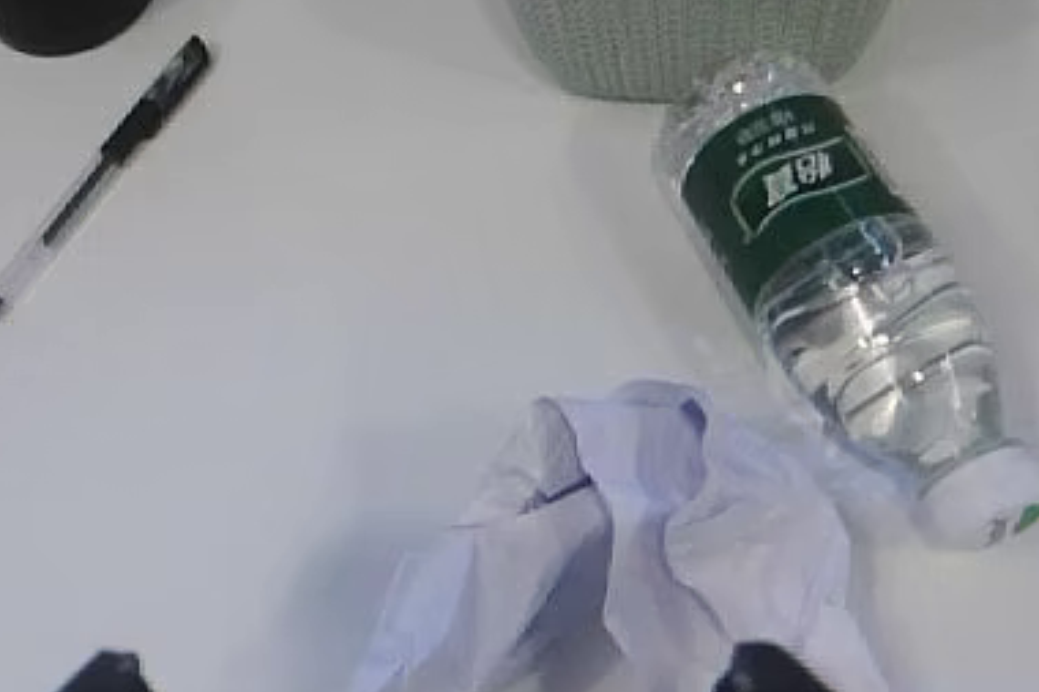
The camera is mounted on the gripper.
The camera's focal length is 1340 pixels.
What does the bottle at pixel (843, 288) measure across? It measures about 5.9 cm.
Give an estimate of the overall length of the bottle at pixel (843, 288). About 17.1 cm.
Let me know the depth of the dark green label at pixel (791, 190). Depth: 41.3 cm.
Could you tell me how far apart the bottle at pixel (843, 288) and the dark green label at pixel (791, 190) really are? Just about 3.6 cm.
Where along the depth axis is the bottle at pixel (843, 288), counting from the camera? Close to 40.0 cm.
